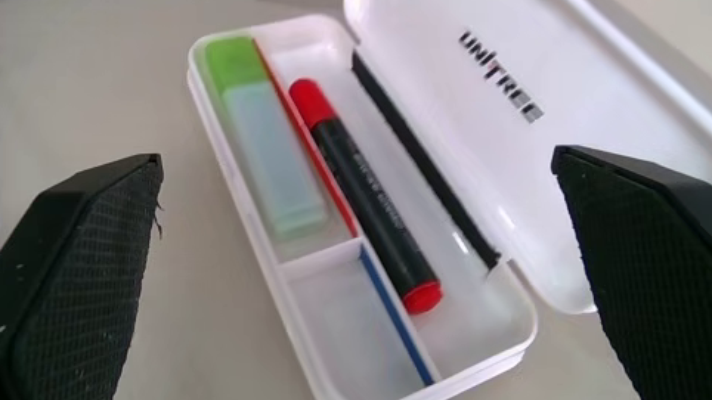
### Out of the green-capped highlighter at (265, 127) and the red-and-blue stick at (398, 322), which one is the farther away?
The green-capped highlighter

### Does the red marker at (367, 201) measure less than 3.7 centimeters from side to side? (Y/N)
Y

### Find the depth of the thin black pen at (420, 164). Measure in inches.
10.6 inches

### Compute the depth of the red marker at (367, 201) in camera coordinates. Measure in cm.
24.4 centimeters

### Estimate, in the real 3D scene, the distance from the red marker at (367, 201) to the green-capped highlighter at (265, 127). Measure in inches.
2.3 inches

